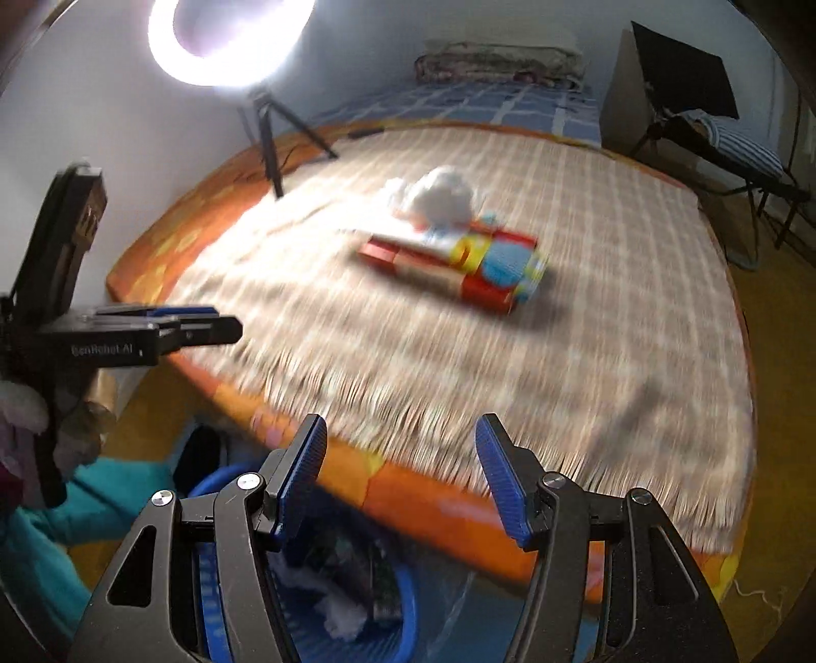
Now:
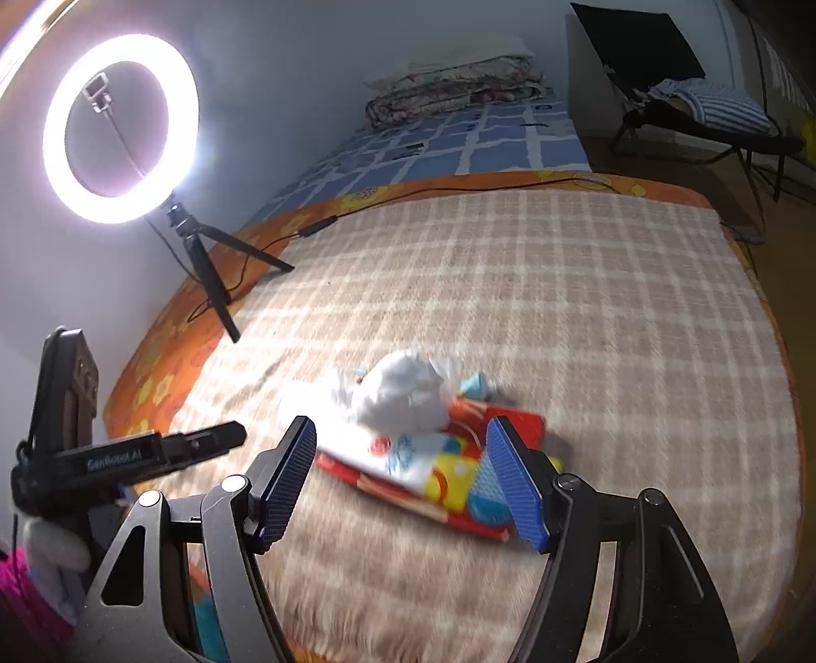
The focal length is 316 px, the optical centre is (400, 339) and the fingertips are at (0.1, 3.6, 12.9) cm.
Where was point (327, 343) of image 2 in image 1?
[370, 197]
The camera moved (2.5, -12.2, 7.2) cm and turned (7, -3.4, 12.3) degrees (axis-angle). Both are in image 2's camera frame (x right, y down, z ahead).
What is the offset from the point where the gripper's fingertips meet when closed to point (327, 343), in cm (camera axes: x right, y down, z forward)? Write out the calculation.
In image 1: (370, 197)
Lens distortion: too large to triangulate
Depth ~ 30.3 cm
Right of the camera ~ -7.2 cm
Down from the camera ~ 0.4 cm
From the fingertips = (right, down, depth) - fingertips = (-7.2, 0.4, 30.3) - (0.1, 3.6, 12.9) = (-7.3, -3.2, 17.4) cm
Between the fingers? no
